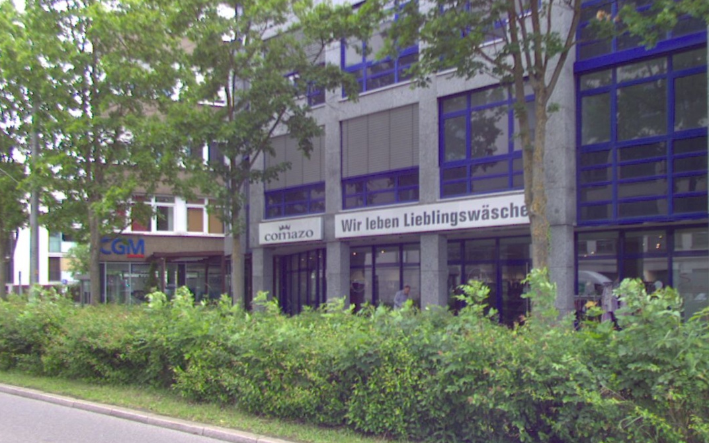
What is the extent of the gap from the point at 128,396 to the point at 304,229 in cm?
1241

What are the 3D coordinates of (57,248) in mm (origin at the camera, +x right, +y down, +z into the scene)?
(-27959, 2613, 63035)

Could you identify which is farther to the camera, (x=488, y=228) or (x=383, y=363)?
(x=488, y=228)

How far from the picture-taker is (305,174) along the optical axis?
72.1ft

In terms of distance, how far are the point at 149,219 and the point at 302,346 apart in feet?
68.6

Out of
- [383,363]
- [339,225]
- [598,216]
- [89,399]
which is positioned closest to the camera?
[383,363]

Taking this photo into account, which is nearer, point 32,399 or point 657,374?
point 657,374

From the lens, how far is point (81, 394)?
9.73 meters

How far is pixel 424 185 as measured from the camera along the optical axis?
1851 cm

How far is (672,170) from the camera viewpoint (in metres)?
14.7

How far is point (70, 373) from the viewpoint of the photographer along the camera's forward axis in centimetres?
1051

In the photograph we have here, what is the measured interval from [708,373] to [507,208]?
11976 millimetres

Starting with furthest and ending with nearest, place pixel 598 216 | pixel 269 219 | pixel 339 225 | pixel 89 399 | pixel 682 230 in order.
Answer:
pixel 269 219 > pixel 339 225 > pixel 682 230 > pixel 598 216 > pixel 89 399

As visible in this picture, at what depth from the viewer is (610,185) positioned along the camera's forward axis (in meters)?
15.6

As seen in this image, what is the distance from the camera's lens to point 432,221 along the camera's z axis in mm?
18051

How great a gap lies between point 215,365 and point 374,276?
773 inches

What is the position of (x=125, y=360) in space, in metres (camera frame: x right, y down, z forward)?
(-3.38, 2.00, 9.72)

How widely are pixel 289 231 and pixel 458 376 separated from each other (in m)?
16.6

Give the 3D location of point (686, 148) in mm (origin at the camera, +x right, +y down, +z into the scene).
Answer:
(7338, -1560, 14548)

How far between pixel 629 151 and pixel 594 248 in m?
7.01

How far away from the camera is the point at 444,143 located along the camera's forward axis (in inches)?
727

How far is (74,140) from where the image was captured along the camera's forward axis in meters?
22.5

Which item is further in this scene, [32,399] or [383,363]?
[32,399]
